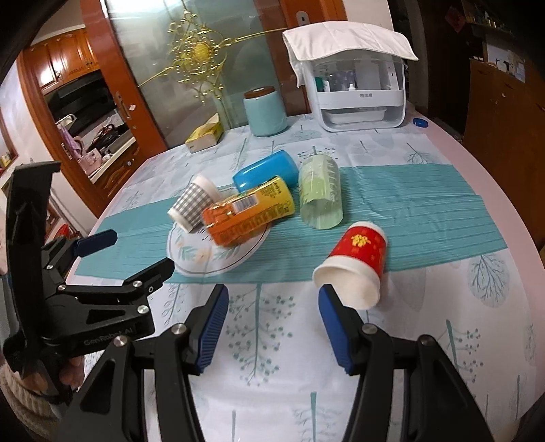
Input: Estimate the camera's range to the surface at (370, 382).
Output: About 5.0 cm.
Input: Please report the distance between the lens and the grey checked paper cup @ (192, 204).
Output: About 32.4 cm.
Input: The white appliance @ (357, 92) closer than 90 cm to the lens?
Output: Yes.
Input: Is the teal canister @ (265, 109) or the blue plastic cup @ (265, 170) the nearer one?
Output: The blue plastic cup.
Input: Where along the depth axis is the yellow tissue box @ (204, 136), counting from the camera?
Output: About 58.3 cm.
Input: depth from camera for the orange bottle @ (248, 214)
Output: About 28.0 cm.
Input: How far back from the lens is the tablecloth @ (408, 211)?
Output: About 27.0 cm.
Input: Which of the two, the surface at (178, 195) or the red paper cup @ (356, 260), is further from the camera?
Output: The surface at (178, 195).
